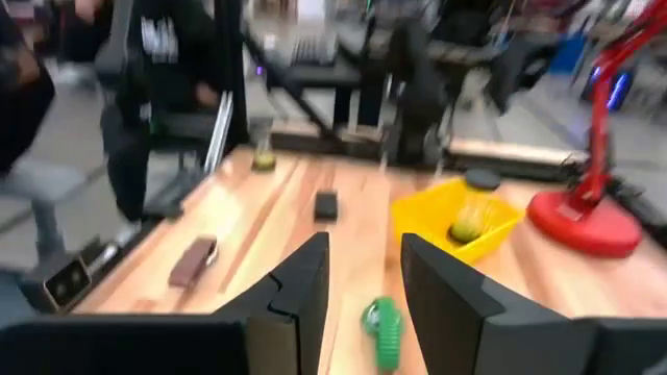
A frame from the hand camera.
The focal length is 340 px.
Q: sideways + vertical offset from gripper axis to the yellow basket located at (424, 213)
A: 11.8 centimetres right, 14.5 centimetres down
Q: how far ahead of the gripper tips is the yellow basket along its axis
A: 34.8 centimetres
